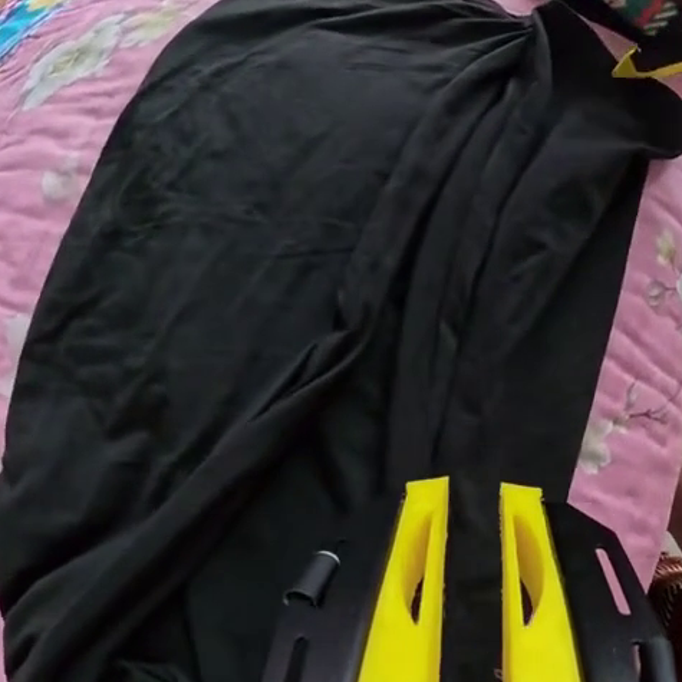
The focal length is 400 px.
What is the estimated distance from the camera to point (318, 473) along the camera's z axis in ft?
0.830

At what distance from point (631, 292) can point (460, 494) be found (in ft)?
0.781

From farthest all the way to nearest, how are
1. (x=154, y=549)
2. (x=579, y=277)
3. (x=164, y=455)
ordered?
(x=579, y=277)
(x=164, y=455)
(x=154, y=549)

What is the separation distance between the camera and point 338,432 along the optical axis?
0.844 ft

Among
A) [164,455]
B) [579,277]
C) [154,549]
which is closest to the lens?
[154,549]

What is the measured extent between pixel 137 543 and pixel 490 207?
1.089 feet

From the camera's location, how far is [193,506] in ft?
0.696

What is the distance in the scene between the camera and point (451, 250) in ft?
0.976

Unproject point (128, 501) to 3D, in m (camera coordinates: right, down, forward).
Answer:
(-0.145, 0.089, 0.240)

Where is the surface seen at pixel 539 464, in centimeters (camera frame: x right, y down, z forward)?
(13.9, 8.3, 25.1)

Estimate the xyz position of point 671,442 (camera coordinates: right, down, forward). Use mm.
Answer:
(289, 73, 267)

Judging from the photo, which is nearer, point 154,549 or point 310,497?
point 154,549

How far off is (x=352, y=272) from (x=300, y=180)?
0.093 meters

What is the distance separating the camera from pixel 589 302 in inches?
11.49

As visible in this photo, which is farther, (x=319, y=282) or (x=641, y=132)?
(x=641, y=132)

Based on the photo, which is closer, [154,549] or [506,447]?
[154,549]

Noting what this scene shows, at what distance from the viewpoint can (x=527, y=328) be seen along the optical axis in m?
0.283

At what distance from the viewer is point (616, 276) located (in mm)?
300

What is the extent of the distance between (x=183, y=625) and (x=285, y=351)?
7.28 inches

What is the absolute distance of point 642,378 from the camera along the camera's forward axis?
0.915 feet

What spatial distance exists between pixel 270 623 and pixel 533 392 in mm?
243

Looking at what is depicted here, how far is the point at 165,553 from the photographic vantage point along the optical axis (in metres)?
0.204

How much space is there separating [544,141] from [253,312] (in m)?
0.290
